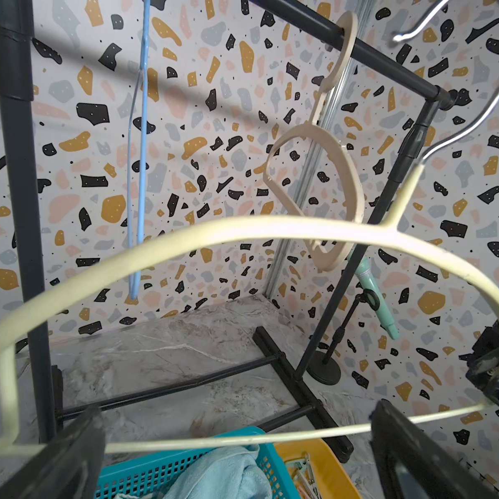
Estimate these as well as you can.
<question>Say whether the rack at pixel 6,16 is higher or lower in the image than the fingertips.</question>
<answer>higher</answer>
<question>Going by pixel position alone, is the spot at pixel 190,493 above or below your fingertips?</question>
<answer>below</answer>
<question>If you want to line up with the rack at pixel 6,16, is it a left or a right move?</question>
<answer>left</answer>
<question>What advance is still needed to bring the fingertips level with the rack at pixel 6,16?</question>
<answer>0.189 m</answer>
